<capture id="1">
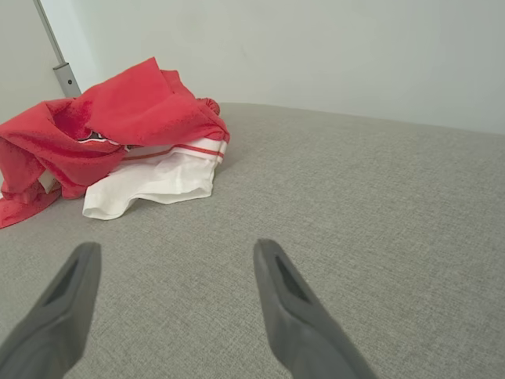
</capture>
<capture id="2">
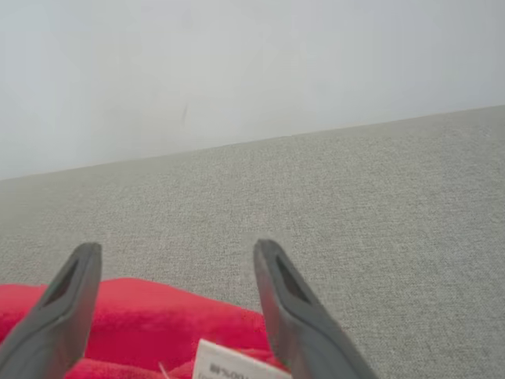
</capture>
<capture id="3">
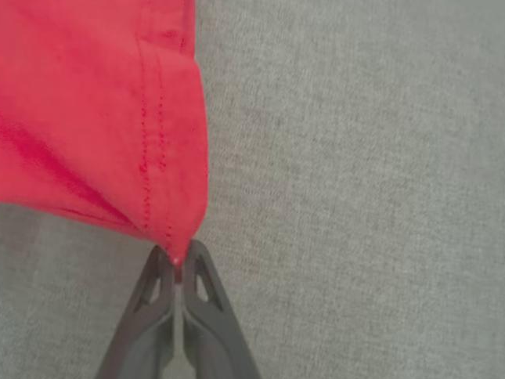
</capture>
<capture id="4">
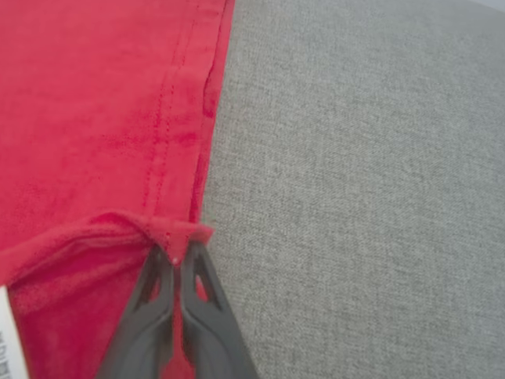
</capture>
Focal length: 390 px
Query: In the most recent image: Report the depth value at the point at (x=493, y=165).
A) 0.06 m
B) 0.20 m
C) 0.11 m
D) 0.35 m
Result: B
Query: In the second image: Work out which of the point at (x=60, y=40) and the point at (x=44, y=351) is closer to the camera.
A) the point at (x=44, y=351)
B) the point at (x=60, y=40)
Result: A
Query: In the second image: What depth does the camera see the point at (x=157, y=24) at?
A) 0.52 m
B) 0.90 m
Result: A
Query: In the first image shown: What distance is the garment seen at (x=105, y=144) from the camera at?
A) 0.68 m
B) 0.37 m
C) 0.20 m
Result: B
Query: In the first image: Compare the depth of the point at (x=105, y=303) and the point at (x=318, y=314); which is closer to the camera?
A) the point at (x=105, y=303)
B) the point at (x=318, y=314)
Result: B
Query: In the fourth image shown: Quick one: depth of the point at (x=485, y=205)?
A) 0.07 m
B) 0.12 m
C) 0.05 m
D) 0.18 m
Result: D
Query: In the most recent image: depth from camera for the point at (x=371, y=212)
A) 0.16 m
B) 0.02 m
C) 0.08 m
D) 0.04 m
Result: A
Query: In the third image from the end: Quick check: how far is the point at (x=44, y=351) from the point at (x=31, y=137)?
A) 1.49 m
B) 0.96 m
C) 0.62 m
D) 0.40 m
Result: C
